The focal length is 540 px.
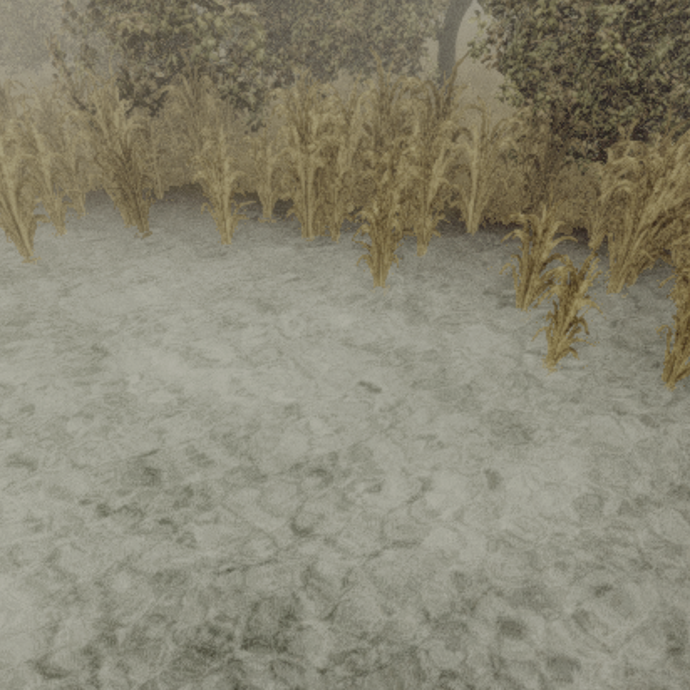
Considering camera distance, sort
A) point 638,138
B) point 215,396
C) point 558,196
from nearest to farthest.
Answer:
point 215,396
point 638,138
point 558,196

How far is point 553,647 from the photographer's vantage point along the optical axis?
3200mm

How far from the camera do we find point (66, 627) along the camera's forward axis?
3.22 metres

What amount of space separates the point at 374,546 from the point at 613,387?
3027 mm

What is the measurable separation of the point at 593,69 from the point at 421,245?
2.91 metres

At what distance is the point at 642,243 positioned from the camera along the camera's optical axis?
6.45 m

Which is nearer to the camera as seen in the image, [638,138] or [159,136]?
[638,138]

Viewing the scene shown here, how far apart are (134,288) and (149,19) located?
4.08 metres

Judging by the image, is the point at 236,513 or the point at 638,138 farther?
the point at 638,138

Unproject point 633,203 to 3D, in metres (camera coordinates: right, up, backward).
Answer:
(3.04, 1.44, -6.18)

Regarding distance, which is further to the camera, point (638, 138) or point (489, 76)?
point (489, 76)

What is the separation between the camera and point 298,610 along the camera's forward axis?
3.37 metres

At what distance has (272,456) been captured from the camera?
179 inches

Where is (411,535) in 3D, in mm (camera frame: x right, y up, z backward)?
(490, -1433, -3888)

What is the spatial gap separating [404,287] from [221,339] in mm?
2442

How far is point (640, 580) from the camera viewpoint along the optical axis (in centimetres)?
361

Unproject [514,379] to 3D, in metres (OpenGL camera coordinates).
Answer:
(1.68, -0.38, -5.48)

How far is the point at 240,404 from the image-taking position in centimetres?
513

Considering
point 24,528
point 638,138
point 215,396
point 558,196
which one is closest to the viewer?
point 24,528

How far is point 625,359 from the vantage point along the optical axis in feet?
18.9

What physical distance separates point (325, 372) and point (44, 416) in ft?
9.19

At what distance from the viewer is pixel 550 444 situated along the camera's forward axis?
4714 mm

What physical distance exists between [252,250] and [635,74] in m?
5.25
